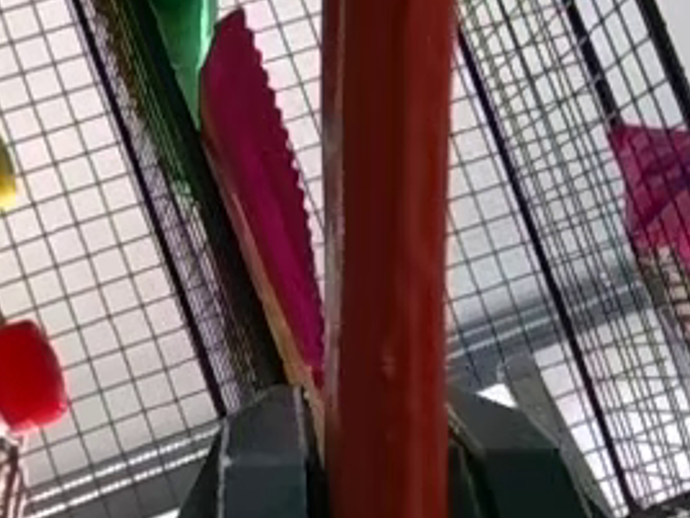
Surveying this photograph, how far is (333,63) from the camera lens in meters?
0.067

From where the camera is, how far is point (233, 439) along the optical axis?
7.9cm

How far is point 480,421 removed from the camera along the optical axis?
0.082 meters

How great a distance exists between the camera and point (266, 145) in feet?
0.540

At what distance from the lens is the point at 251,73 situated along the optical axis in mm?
163

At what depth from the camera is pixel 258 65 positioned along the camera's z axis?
163 mm

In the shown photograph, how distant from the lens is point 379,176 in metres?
0.064
